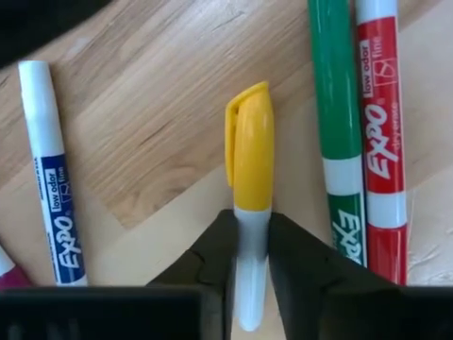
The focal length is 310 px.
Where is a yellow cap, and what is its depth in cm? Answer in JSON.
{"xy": [249, 114], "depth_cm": 9.2}
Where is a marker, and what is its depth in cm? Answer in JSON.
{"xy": [41, 119], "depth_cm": 10.1}
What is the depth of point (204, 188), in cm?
10.7
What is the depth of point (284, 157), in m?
0.100
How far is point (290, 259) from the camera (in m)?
0.078
